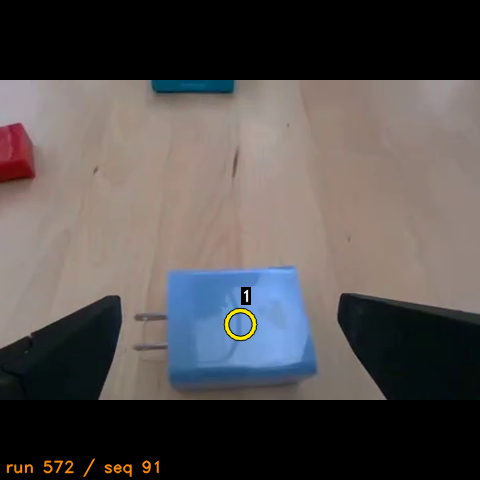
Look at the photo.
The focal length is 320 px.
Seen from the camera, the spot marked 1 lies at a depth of 0.12 metres.
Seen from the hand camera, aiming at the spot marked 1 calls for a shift down.
